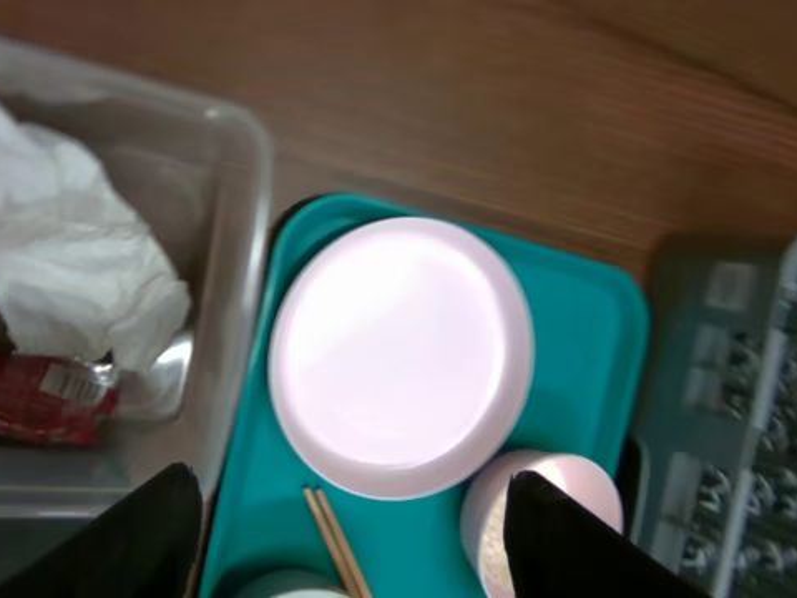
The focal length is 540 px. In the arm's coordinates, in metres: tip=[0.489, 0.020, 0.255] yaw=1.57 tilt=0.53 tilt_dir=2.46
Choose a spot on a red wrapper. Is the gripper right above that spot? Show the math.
Red wrapper: at (39, 399)
Spot straight below the gripper: (232, 357)
Offset right in the picture ≈ -0.092 m
Offset up in the picture ≈ -0.030 m
Picture right, in the arm's axes = (cos(yaw), sin(yaw)) = (cos(1.57), sin(1.57)) = (0.001, 1.000)
Picture up, in the arm's axes = (-sin(yaw), cos(yaw)) = (-1.000, 0.001)
Move = offset right * picture right + offset up * picture up = -0.092 * (0.001, 1.000) + (-0.030) * (-1.000, 0.001) = (0.030, -0.092) m
New position = tip + move = (0.489, 0.020) + (0.030, -0.092) = (0.519, -0.072) m
Distance to move = sqrt(0.030^2 + (-0.092)^2) = 0.097 m
Lined up (within 0.02 m)? 0.097 >= 0.02, so no
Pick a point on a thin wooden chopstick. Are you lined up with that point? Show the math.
Thin wooden chopstick: at (341, 539)
Spot straight below the gripper: (232, 357)
Offset right in the picture ≈ 0.083 m
Offset up in the picture ≈ -0.142 m
Picture right, in the arm's axes = (cos(yaw), sin(yaw)) = (cos(1.57), sin(1.57)) = (0.001, 1.000)
Picture up, in the arm's axes = (-sin(yaw), cos(yaw)) = (-1.000, 0.001)
Move = offset right * picture right + offset up * picture up = 0.083 * (0.001, 1.000) + (-0.142) * (-1.000, 0.001) = (0.142, 0.083) m
New position = tip + move = (0.489, 0.020) + (0.142, 0.083) = (0.631, 0.103) m
Distance to move = sqrt(0.142^2 + 0.083^2) = 0.164 m
Lined up (within 0.02 m)? 0.164 >= 0.02, so no
